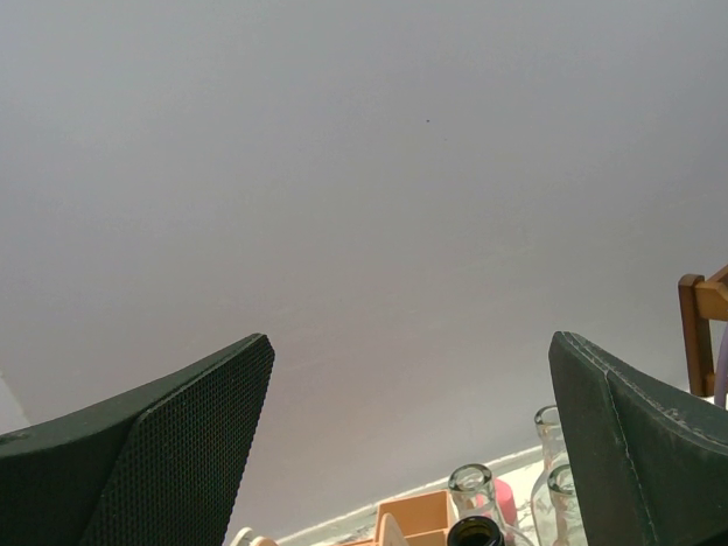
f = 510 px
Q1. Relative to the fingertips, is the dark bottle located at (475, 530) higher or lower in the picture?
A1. The dark bottle located at (475, 530) is lower in the picture.

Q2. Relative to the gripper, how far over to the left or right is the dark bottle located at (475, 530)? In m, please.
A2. 0.027 metres to the right to line up with the dark bottle located at (475, 530).

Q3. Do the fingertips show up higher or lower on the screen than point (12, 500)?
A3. In the photo, the fingertips appear higher than point (12, 500).

